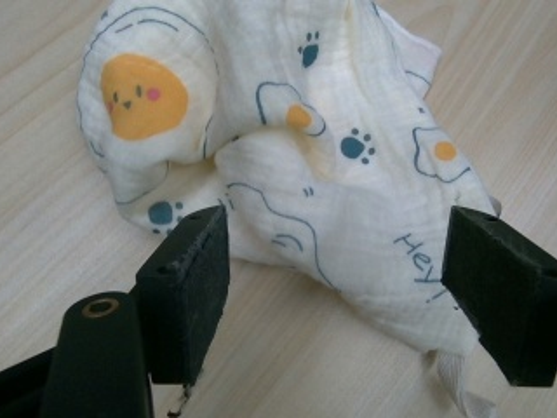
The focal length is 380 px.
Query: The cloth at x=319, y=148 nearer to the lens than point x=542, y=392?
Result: Yep
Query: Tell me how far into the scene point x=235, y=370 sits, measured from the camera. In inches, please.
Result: Estimated at 6.3 inches.
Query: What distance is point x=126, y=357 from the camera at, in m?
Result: I'd estimate 0.056 metres.
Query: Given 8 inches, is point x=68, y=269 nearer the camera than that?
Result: Yep
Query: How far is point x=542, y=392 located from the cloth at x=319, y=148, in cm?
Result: 15.2 centimetres or so.
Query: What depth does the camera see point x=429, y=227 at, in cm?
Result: Its depth is about 15.0 centimetres.
